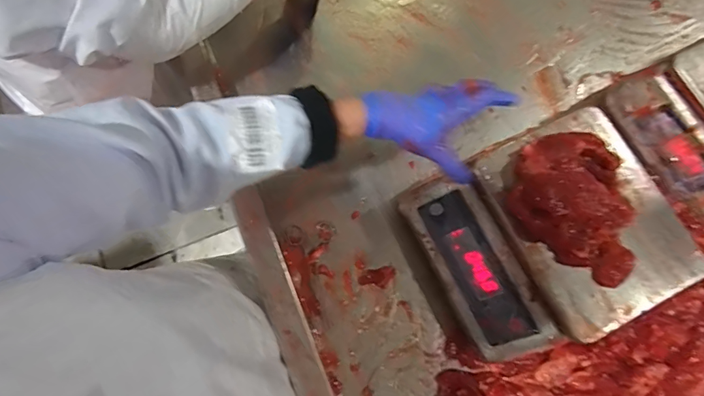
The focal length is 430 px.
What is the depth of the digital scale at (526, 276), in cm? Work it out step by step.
Endpoints: (446, 298), (656, 184)
Real size ≈ 28.9 cm
Size in the image = sqrt((656 - 446)^2 + (298 - 184)^2) = 239 px
Distance from the camera = focal length * real size / size in the image = 430 * 28.9 / 239 = 52.0 cm
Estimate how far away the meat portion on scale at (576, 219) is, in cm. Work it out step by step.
Endpoints: (597, 136), (597, 283)
Real size ≈ 16.4 cm
Size in the image = 283 - 136 = 147 px
Distance from the camera = focal length * real size / size in the image = 430 * 16.4 / 147 = 48.0 cm
